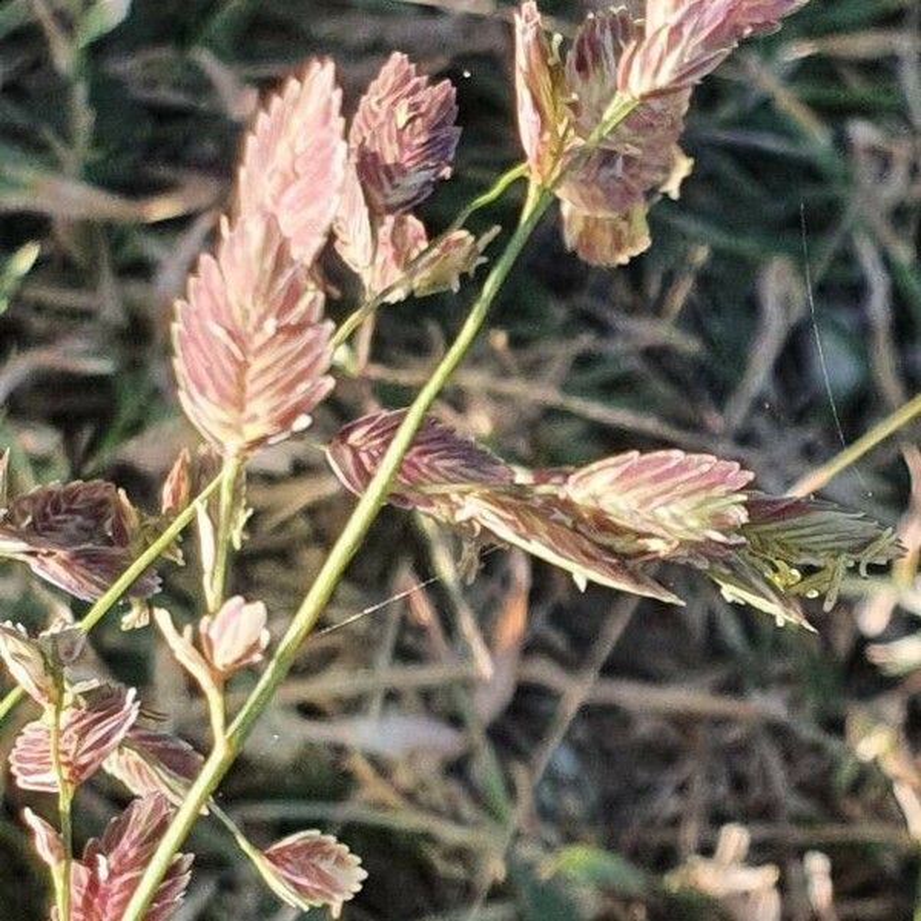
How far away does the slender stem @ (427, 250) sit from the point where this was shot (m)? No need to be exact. 0.10 meters.
